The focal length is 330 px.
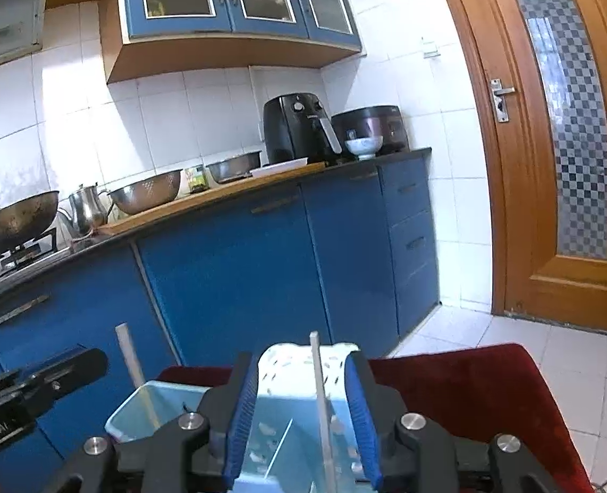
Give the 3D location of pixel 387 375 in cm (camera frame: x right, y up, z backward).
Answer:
(10.8, -16.2, -38.1)

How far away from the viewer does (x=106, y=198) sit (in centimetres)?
90.1

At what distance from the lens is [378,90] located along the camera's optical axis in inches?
56.64

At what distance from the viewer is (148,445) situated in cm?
6.6

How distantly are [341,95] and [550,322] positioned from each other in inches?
59.93

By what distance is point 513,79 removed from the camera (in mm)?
968

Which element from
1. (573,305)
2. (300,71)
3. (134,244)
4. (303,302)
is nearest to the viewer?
(134,244)

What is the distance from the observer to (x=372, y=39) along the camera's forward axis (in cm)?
133.9

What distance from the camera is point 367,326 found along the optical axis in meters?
1.157

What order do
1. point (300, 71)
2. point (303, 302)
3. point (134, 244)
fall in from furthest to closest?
point (300, 71), point (303, 302), point (134, 244)

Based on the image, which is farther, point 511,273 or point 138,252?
point 511,273

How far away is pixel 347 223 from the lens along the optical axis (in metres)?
1.041

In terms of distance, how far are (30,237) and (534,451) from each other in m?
1.022

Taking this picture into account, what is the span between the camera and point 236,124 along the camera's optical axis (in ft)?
4.311

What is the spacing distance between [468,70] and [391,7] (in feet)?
1.602

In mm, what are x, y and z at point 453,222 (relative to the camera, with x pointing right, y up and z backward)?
(696, 122, -1409)

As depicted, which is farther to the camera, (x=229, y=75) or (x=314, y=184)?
(x=229, y=75)

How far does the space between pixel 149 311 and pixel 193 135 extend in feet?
2.661

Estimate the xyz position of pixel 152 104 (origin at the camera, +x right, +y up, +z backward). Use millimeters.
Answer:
(-565, 554, -1064)

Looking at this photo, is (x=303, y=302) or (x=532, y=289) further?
(x=532, y=289)

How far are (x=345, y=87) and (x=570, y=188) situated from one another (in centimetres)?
118.0

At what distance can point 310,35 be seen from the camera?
1153 mm

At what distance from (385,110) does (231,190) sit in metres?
0.844
